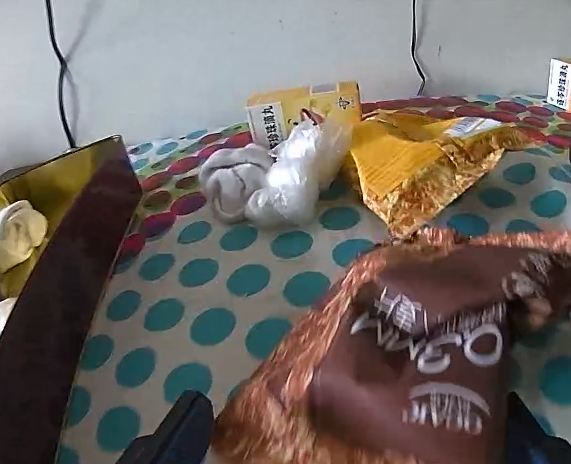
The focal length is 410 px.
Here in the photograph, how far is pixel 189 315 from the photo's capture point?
8.13 inches

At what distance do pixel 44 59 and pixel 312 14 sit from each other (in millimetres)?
306

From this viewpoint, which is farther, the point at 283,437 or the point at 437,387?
the point at 283,437

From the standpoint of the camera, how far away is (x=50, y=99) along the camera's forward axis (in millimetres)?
413

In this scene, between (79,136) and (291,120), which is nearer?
(291,120)

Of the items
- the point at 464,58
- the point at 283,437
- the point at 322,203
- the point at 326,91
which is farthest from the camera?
the point at 464,58

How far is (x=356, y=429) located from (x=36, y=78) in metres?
0.500

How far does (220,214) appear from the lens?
26.2 cm

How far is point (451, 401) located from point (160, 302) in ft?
0.575

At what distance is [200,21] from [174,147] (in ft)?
0.431

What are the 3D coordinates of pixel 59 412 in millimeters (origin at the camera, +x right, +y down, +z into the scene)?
(-116, 83, 165)

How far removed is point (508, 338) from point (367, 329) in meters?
0.040

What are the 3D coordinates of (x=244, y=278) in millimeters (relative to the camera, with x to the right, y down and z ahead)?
(-22, 25, 221)

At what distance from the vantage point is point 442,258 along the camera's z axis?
127 mm

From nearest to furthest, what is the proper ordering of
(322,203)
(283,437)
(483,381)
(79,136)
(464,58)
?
(483,381) < (283,437) < (322,203) < (464,58) < (79,136)

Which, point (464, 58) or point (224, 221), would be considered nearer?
point (224, 221)

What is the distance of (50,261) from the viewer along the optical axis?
0.624 feet

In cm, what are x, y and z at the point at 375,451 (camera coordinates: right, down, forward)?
(2.1, 5.4, 8.9)

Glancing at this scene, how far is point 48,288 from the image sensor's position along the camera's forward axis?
184 mm

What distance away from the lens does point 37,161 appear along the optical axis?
0.462 metres

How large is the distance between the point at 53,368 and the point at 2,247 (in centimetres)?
14.7

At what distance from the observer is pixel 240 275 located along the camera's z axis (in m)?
0.224

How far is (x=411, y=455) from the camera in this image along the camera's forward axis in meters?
0.081
